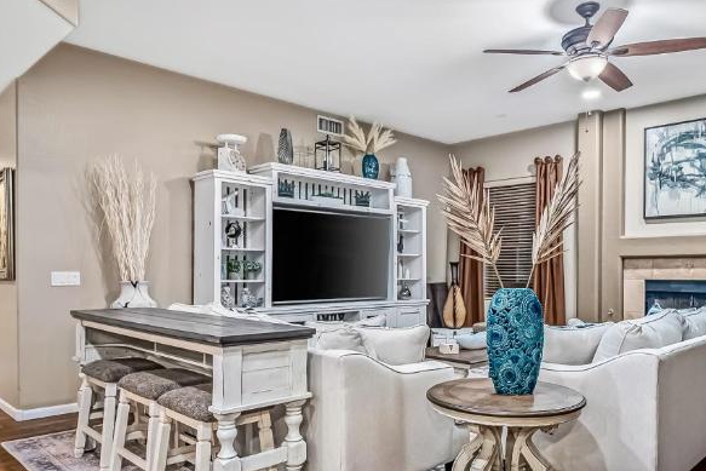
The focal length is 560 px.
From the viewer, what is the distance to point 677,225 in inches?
214

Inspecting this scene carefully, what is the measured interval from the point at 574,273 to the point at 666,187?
1.32 m

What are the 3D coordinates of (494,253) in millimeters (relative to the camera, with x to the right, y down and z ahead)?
(534, 70, 2059)

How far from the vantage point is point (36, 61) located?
393 centimetres

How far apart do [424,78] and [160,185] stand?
8.10ft

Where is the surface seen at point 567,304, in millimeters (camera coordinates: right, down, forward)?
(2455, 792, 6197)

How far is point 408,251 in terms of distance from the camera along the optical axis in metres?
6.64

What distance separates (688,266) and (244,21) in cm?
461

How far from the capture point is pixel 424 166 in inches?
289

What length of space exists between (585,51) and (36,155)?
3.91m

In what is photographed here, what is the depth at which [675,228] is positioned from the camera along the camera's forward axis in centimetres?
544

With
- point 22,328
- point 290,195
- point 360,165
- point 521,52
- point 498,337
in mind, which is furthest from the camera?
point 360,165

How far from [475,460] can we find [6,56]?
368 centimetres

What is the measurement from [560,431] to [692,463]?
2.39 feet

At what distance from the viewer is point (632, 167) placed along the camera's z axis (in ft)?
19.0

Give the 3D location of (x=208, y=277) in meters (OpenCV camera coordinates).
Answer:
(-1.17, 0.36, 4.74)

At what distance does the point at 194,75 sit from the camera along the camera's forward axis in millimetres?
5116

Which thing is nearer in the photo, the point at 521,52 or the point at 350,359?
the point at 350,359

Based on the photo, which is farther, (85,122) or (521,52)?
(85,122)

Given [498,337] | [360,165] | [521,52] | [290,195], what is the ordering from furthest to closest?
[360,165] > [290,195] > [521,52] > [498,337]

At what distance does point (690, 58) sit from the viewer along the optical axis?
4.40m

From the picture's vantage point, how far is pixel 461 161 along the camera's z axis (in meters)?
7.51
